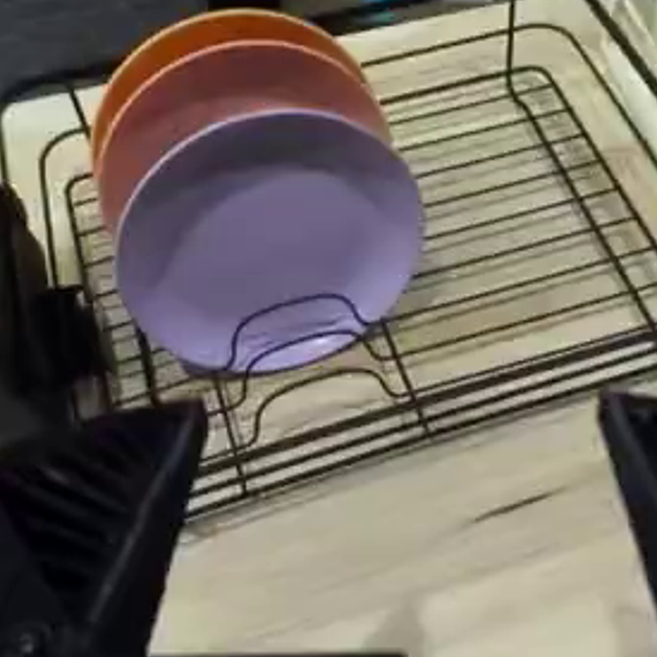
Question: In this image, is the lilac plate at pixel x=273, y=235 narrower than 0.079 metres?
Answer: no

Question: What depth would a depth sensor at the camera report for the orange plate at pixel x=213, y=56, in metres? Leave out the unit.
Answer: 0.46

Question: Order the rack and the lilac plate at pixel x=273, y=235 by distance to the camera: which is closest?
Answer: lilac plate

Question: Give the 3D distance separating the rack at pixel x=574, y=223 and the orange plate at pixel x=213, y=56. Give it in metres. Leave out the unit.
Answer: 0.28

